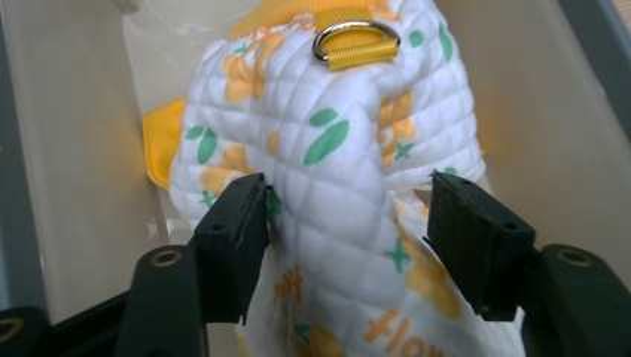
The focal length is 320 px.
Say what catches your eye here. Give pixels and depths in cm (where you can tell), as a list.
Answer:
- cloth (335, 170): 8.0 cm
- silver ring (354, 39)

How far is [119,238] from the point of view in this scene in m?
0.130

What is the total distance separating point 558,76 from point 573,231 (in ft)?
0.208

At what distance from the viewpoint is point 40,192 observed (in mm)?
98

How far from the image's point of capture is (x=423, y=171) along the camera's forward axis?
12.4cm

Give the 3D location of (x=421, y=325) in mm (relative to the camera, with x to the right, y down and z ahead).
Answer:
(24, 33, 73)

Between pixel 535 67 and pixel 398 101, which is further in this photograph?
pixel 535 67

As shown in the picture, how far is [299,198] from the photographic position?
3.30 inches

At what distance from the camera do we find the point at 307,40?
0.101 metres

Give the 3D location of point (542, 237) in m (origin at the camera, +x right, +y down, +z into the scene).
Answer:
(0.106, 0.027, 0.150)

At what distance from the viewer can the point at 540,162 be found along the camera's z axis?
14.0 cm

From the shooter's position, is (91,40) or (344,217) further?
(91,40)

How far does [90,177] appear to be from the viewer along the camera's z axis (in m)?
0.124

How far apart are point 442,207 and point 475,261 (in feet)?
0.062

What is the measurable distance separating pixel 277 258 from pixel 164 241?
10.6 cm

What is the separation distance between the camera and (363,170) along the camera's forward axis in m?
0.080

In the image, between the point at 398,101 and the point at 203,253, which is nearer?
the point at 203,253

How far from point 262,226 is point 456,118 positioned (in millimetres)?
85
